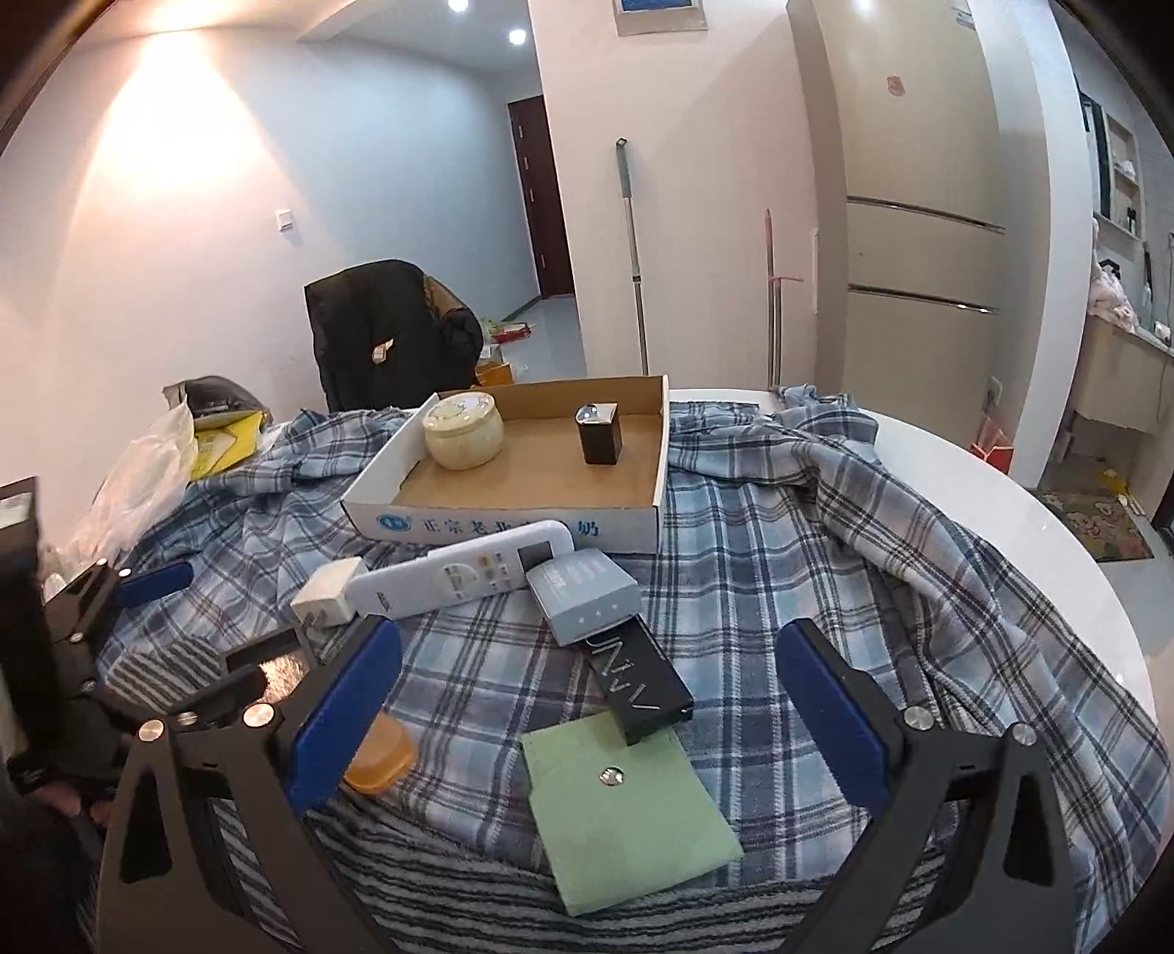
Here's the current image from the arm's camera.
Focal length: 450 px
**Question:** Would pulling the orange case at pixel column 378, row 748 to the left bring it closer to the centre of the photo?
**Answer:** no

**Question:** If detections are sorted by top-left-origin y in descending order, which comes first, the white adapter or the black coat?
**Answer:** the white adapter

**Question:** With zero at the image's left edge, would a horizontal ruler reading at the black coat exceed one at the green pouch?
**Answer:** no

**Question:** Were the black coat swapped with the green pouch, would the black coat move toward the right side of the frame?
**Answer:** yes

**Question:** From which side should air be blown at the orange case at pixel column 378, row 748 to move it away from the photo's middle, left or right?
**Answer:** right

